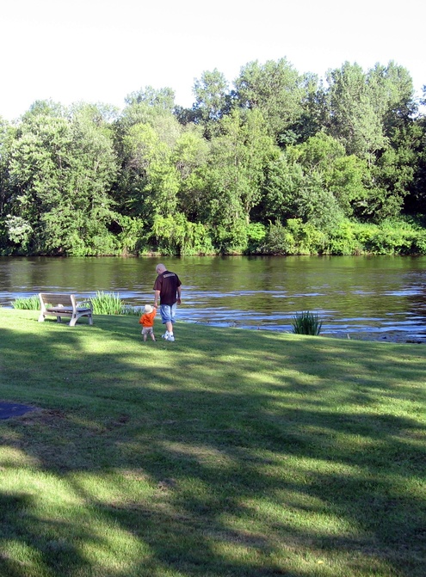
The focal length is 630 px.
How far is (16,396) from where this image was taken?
791 centimetres

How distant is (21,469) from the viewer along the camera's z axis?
573 cm

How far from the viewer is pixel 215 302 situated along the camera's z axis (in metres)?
31.3

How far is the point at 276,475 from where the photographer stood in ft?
19.2

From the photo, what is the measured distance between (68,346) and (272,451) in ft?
21.9

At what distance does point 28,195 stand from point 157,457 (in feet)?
235

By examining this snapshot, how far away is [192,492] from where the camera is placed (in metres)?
5.47

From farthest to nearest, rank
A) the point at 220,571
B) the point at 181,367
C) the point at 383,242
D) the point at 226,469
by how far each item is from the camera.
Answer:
the point at 383,242 > the point at 181,367 > the point at 226,469 > the point at 220,571

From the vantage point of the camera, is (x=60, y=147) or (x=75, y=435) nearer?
(x=75, y=435)

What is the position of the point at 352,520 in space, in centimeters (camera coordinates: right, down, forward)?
(111, 185, 500)

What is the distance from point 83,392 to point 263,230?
6550cm

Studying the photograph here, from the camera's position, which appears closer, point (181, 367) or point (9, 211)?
point (181, 367)

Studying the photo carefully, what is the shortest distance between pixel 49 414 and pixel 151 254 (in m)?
67.0

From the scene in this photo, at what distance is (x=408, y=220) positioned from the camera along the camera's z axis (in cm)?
7494

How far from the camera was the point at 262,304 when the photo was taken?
30094 mm

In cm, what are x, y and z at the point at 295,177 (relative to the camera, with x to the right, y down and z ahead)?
(951, -1278, 7238)

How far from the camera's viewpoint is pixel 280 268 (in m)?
51.2

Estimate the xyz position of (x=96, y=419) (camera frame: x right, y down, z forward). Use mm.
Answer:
(-1353, 1524, 7324)

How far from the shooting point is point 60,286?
1554 inches

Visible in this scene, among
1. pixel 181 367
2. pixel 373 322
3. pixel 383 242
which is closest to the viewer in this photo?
pixel 181 367

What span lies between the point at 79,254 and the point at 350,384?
66502 millimetres

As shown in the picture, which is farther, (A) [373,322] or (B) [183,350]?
(A) [373,322]

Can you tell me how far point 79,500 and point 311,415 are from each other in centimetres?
332
